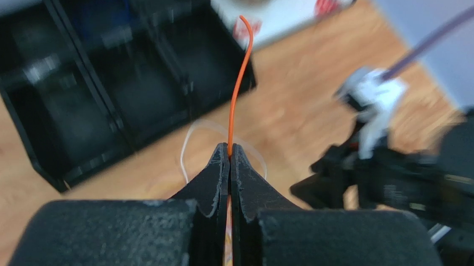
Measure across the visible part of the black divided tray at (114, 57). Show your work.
Actual size: about 35.5 cm
Opposite edges: (8, 108), (216, 13)
Size in pixels = sqrt((216 - 8)^2 + (108 - 13)^2) = 229 px
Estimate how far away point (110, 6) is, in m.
0.539
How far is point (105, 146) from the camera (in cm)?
45.8
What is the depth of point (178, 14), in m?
0.475
